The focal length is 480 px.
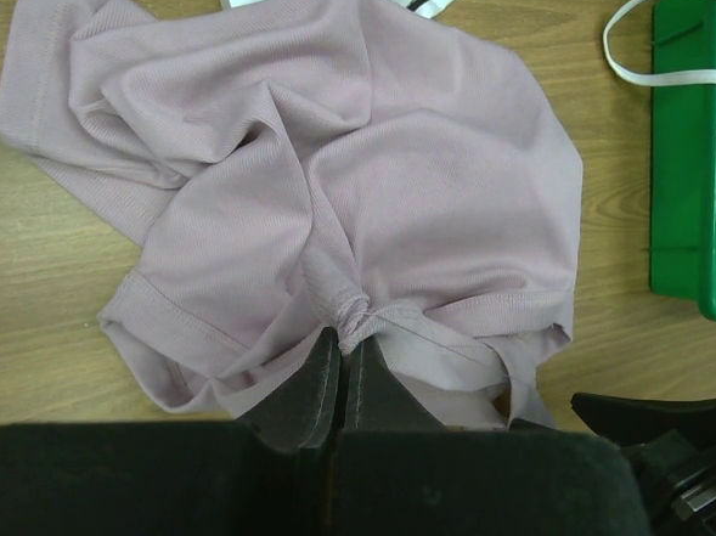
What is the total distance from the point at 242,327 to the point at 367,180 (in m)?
0.10

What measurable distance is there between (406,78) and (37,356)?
0.25 metres

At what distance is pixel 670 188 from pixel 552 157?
0.12 m

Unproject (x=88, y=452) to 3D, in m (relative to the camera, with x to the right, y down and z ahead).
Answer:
(-0.019, 0.013, 0.033)

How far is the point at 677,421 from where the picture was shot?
0.779 ft

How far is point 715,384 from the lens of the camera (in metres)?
0.39

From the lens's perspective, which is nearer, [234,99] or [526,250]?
[234,99]

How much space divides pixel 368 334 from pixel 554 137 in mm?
212

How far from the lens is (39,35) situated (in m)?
0.23

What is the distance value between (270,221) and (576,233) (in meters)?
0.18

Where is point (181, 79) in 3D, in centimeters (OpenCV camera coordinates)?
(-8.5, -9.1, 23.3)

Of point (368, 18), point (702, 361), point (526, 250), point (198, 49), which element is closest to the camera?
point (198, 49)

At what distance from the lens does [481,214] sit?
26.7 centimetres

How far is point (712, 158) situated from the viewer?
29.8 cm

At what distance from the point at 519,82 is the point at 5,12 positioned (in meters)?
0.27

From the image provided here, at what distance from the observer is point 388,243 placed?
263 millimetres

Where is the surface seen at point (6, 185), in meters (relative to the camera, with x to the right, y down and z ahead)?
(-0.175, -0.041, 0.241)

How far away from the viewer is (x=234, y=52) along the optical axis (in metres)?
0.24

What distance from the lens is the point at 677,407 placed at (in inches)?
9.51

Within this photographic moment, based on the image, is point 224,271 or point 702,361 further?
point 702,361

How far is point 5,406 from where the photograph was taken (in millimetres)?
244

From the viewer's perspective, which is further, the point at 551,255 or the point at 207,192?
the point at 551,255

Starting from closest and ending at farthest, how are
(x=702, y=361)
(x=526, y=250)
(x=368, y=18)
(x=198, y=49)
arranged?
(x=198, y=49)
(x=368, y=18)
(x=526, y=250)
(x=702, y=361)
